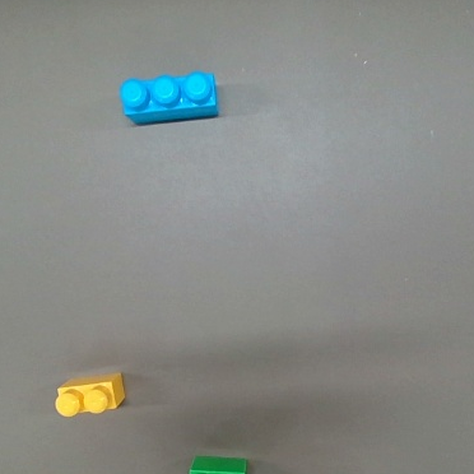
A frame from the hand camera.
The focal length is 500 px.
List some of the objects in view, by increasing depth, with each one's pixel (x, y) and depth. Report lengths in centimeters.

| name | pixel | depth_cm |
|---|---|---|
| blue toy brick | [194, 94] | 48.2 |
| yellow toy brick | [97, 394] | 52.6 |

